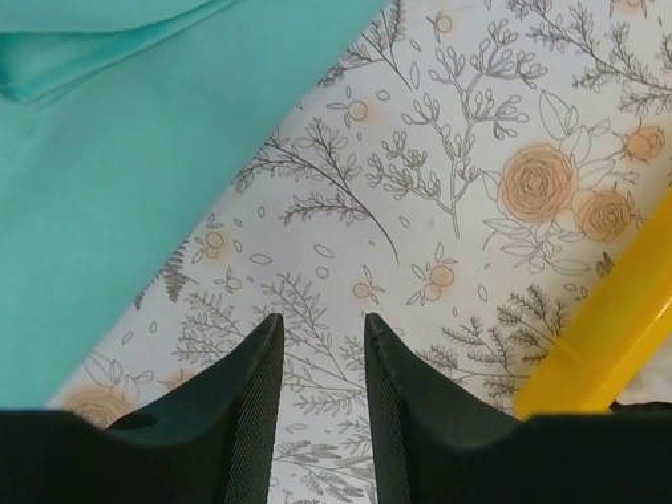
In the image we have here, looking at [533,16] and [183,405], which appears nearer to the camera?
[183,405]

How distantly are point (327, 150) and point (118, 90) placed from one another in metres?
0.095

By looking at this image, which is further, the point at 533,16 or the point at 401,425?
the point at 533,16

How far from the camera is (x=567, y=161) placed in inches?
10.23

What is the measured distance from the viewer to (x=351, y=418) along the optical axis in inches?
11.43

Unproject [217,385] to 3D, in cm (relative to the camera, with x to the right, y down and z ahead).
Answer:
(-2.1, 2.4, 9.1)

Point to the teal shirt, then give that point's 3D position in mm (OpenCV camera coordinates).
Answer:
(61, 174), at (-120, -34, 225)

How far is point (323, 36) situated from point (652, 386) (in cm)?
23.6

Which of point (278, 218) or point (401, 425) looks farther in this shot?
point (278, 218)

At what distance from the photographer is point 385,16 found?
0.237m

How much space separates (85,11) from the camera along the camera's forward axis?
0.666 feet

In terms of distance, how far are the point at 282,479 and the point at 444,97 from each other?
0.226 metres

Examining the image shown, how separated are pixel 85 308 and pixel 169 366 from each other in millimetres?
54

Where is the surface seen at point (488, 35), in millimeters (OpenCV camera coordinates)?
(70, -100, 242)

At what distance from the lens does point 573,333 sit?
0.881 ft

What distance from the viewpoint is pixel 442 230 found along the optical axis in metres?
0.265

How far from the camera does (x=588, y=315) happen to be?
26.6 centimetres

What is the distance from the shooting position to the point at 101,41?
0.684ft
